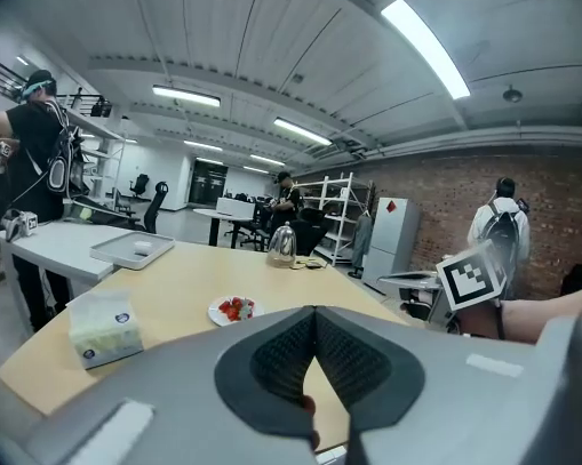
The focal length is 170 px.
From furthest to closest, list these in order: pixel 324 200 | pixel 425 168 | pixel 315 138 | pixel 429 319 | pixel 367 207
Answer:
pixel 324 200
pixel 367 207
pixel 315 138
pixel 425 168
pixel 429 319

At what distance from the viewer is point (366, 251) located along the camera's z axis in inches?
113.90

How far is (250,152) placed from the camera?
16.919 ft

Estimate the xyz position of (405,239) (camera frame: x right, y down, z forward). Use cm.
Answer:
(173.9, 12.0, 229.3)

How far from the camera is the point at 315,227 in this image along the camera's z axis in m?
1.602

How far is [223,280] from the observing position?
2.088ft

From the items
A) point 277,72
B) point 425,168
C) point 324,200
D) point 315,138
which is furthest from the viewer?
point 324,200

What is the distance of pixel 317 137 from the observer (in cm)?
296.2

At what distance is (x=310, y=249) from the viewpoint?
5.956 feet

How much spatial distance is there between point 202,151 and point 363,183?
4.991 metres

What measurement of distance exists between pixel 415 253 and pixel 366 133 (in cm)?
252.3

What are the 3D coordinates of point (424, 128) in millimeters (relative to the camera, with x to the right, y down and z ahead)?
(2218, -1762, 2098)

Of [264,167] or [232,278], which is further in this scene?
[264,167]

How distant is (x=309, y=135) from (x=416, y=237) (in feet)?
8.714

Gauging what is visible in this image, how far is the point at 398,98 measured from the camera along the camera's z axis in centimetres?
170.9

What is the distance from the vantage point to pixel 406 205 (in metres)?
2.125

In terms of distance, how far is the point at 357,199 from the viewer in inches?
147.42

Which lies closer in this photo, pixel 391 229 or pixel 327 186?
pixel 391 229

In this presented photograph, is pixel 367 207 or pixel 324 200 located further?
pixel 324 200

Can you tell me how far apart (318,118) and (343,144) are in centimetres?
120.6

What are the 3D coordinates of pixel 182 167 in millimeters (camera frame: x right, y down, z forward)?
(-3696, -2135, 5167)

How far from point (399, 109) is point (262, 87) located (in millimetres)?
2142

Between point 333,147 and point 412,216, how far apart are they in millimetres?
2467
